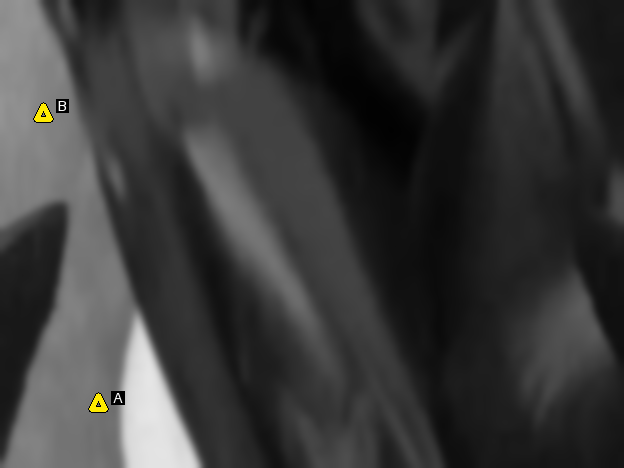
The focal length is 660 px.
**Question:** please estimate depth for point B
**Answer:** 43.4 cm.

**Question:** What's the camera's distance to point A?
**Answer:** 39.4 cm.

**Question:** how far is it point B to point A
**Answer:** 15.3 cm.

